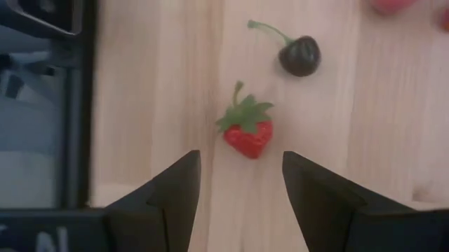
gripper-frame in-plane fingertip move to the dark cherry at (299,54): 1.4 inches to the right / 1.9 inches up
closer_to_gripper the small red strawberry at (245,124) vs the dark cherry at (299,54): the small red strawberry
